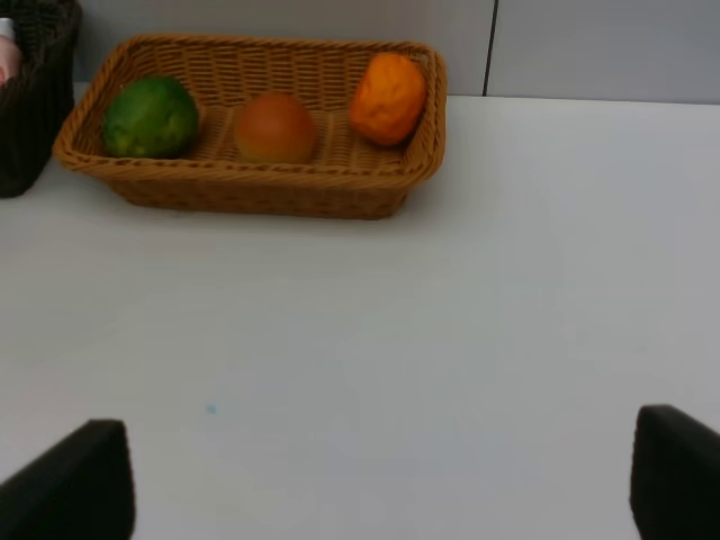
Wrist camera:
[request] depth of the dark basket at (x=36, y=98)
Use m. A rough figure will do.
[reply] around 0.56 m
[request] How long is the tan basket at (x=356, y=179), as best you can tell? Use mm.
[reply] around 300 mm
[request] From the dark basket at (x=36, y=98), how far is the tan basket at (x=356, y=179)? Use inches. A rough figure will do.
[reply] around 11 in
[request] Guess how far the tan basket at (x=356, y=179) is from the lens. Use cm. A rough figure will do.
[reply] around 49 cm
